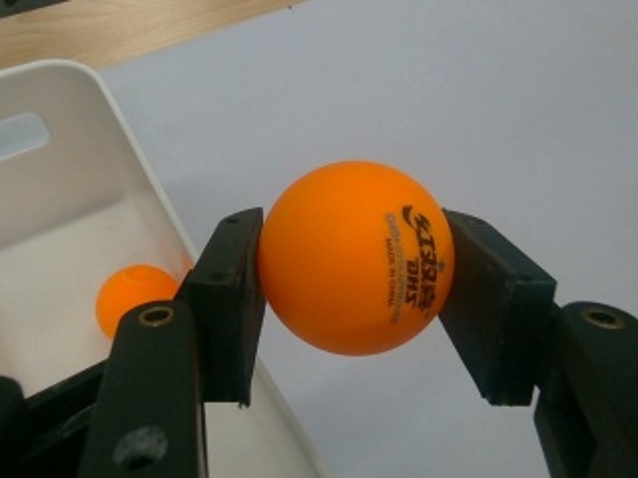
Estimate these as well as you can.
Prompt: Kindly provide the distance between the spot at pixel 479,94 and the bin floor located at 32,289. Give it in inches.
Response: 13.3 inches

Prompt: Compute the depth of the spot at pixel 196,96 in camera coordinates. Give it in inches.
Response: 11.9 inches

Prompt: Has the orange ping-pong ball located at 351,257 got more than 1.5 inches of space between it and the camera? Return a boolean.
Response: true

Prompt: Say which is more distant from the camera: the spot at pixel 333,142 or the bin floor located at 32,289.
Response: the spot at pixel 333,142

